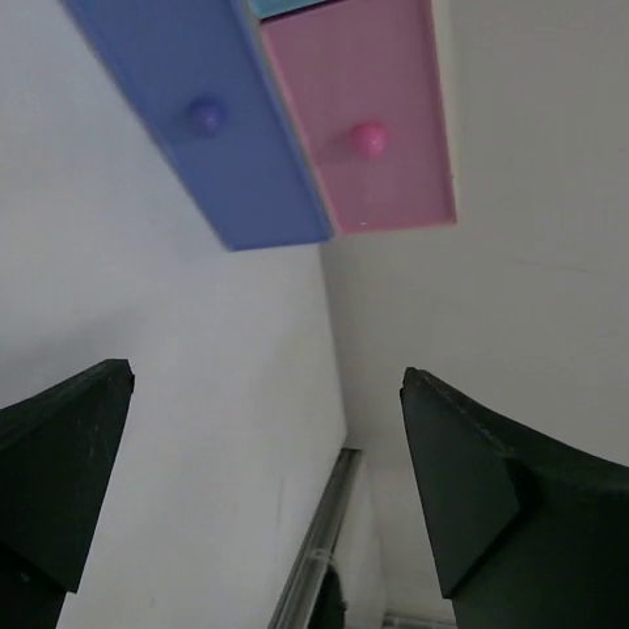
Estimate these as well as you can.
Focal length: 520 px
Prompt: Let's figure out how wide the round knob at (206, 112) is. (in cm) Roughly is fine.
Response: Something like 2 cm.

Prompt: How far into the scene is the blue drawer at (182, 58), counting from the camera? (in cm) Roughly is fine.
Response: It's about 25 cm away.

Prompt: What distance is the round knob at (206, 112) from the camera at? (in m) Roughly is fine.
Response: 0.27 m from the camera.

